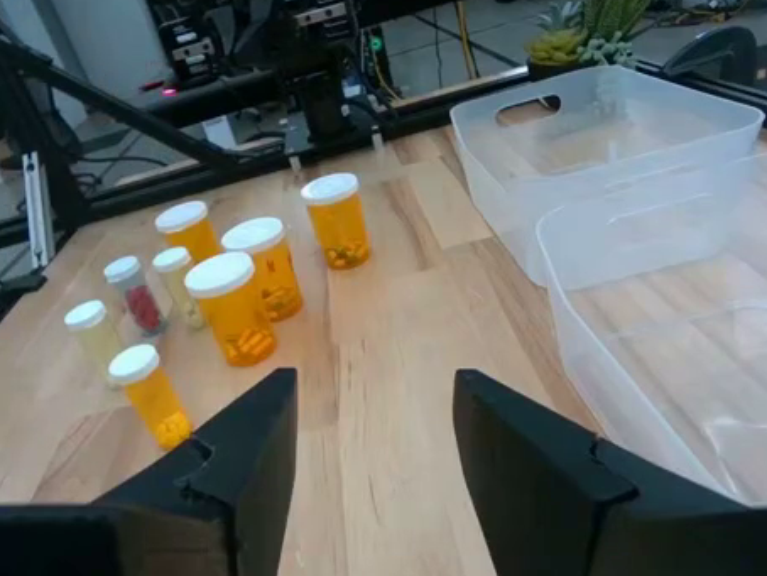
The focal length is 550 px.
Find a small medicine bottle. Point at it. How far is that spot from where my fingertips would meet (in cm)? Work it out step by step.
Where the fingertips would meet: pixel (383, 389), depth ~ 10.9 cm
Small medicine bottle: pixel (220, 281), depth ~ 34.3 cm
Ahead = object depth - fingertip depth = 34.3 - 10.9 = 23.4 cm
Right of the fingertips ~ -7.9 cm
Down from the fingertips ~ -2.8 cm
Straight-line distance = sqrt(ahead**2 + right**2 + down**2) = sqrt(23.4**2 + (-7.9)**2 + (-2.8)**2) = 24.9 cm
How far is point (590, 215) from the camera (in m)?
0.320
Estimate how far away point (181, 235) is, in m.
0.454
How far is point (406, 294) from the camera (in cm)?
39.3
